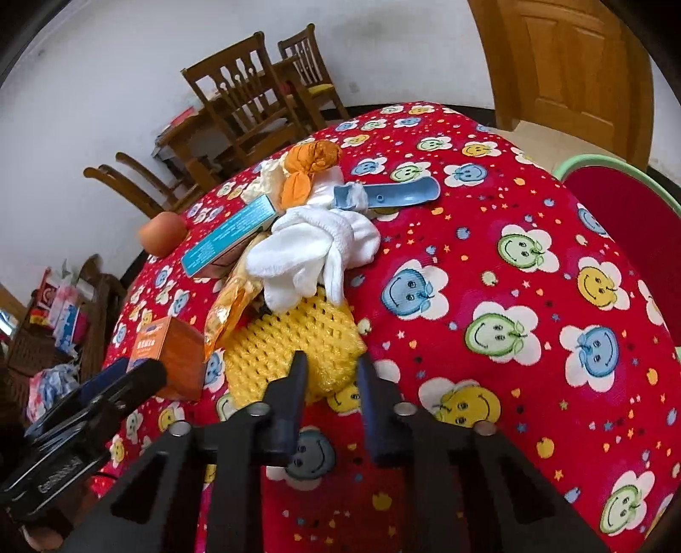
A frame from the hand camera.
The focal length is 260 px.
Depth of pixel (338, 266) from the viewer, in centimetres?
12.8 cm

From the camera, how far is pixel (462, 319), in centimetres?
11.8 cm

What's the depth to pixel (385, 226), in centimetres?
17.5 cm

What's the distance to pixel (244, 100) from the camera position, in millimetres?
884 mm

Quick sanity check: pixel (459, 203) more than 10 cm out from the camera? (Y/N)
Y

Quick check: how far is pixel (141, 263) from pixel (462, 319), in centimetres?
275.9 cm

